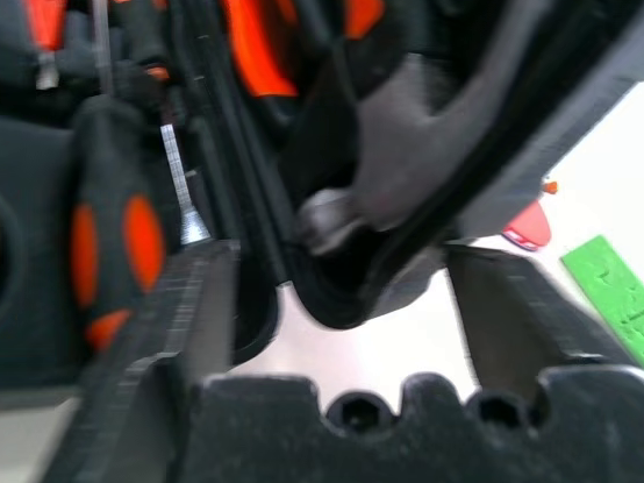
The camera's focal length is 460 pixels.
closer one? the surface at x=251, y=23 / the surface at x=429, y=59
surface at x=429, y=59
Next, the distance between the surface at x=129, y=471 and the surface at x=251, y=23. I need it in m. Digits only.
0.152
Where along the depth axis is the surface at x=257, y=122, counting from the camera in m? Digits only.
0.165
